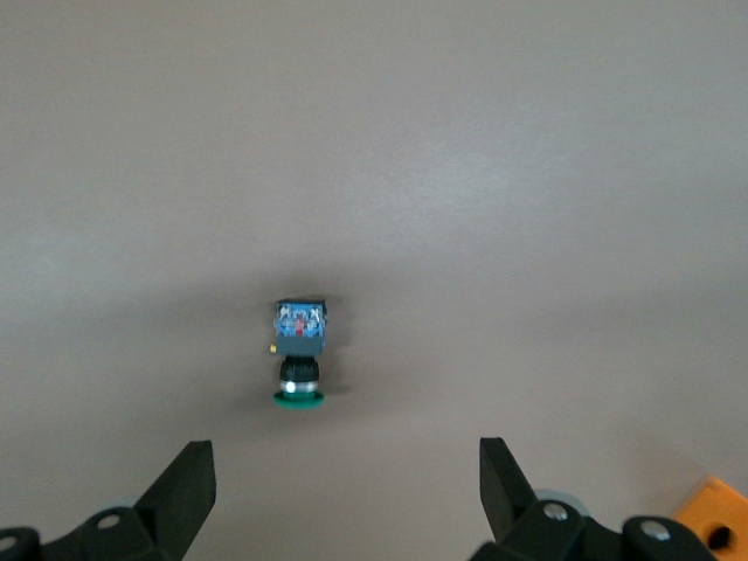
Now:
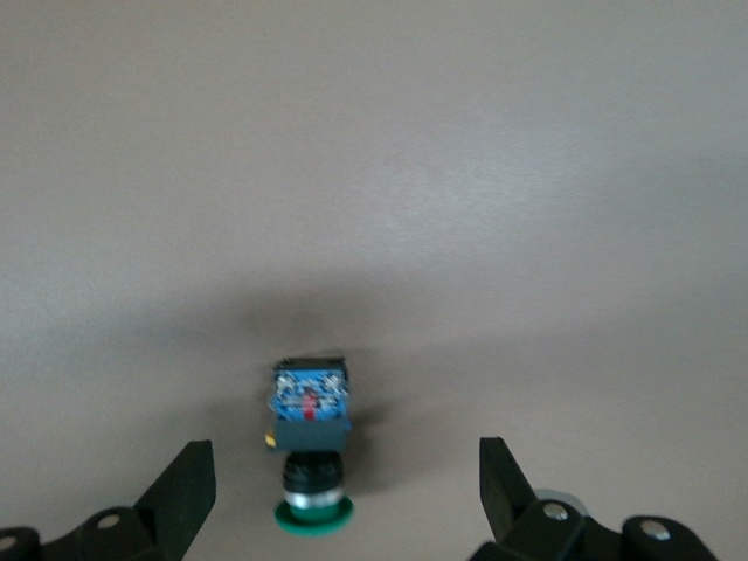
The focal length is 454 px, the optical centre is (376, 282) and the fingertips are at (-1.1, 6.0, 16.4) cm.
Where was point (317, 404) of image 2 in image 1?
[304, 326]
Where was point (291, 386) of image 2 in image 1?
[289, 313]
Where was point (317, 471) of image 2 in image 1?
[302, 369]
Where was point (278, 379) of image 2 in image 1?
[281, 309]
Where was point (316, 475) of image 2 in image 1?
[301, 371]
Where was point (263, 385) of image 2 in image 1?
[270, 313]
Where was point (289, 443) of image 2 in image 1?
[285, 350]
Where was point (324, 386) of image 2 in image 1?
[310, 315]
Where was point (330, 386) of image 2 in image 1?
[314, 315]
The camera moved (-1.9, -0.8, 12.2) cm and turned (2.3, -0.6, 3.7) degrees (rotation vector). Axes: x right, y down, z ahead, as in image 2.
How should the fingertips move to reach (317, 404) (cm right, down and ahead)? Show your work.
Match in image 1: (304, 326)
Lens distortion: small
Without the rotation = (304, 326) rotated by (-2.3, 0.6, -3.7) degrees = (312, 349)
Parallax in y = 349 − 404 = -55 px
Pixels from centre = 349 − 282 = 67 px
Depth = (focal length × move down − pixels from centre × move ahead) ÷ parallax = (454 × (-0.8) − 67 × 12.2) ÷ (-55) = (-363.2 − 817.4) ÷ (-55) = -1180.6 ÷ (-55) = 21.5 cm
Right of the camera = (x − centre x) × depth ÷ focal length = (317 − 376) × 21.5 ÷ 454 = -2.8 cm
Down from the camera = (y − centre y) × depth ÷ focal length = (404 − 282) × 21.5 ÷ 454 = 5.8 cm
Offset = (right, down, depth) − fingertips = (-2.8, 5.8, 21.5) − (-1.1, 6.0, 16.4) = (-1.7, -0.2, 5.1) cm
Would the fingertips close on that exact spot? no
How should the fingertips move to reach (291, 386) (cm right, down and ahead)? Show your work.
Match in image 1: (289, 313)
Lens distortion: small
Without the rotation = (289, 313) rotated by (-2.3, 0.6, -3.7) degrees = (296, 337)
Parallax in y = 337 − 386 = -49 px
Pixels from centre = 337 − 282 = 55 px
Depth = (focal length × move down − pixels from centre × move ahead) ÷ parallax = (454 × (-0.8) − 55 × 12.2) ÷ (-49) = (-363.2 − 671) ÷ (-49) = -1034.2 ÷ (-49) = 21.1 cm
Right of the camera = (x − centre x) × depth ÷ focal length = (291 − 376) × 21.1 ÷ 454 = -4.0 cm
Down from the camera = (y − centre y) × depth ÷ focal length = (386 − 282) × 21.1 ÷ 454 = 4.8 cm
Offset = (right, down, depth) − fingertips = (-4.0, 4.8, 21.1) − (-1.1, 6.0, 16.4) = (-2.9, -1.2, 4.7) cm
Would the fingertips close on that exact spot? no
